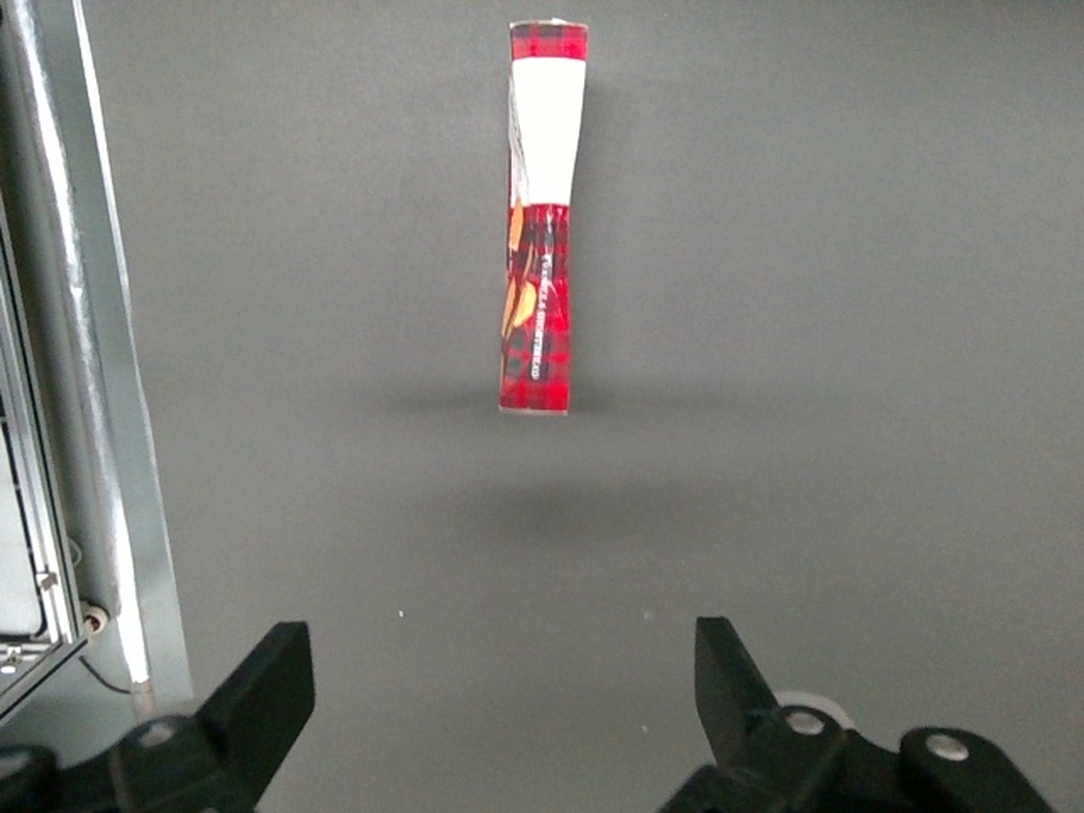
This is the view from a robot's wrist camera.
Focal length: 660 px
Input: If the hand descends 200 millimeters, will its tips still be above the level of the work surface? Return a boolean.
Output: True.
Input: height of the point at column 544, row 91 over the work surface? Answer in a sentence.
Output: Relative to the work surface, the height of the point at column 544, row 91 is 102 millimeters.
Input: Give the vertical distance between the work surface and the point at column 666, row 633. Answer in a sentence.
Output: Measured up from the work surface, the point at column 666, row 633 is at 0 millimeters.
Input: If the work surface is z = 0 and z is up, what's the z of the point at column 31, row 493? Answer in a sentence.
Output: Measured up from the work surface, the point at column 31, row 493 is at 20 millimeters.
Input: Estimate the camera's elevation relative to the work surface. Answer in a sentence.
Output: The camera is 484 millimeters above the work surface.
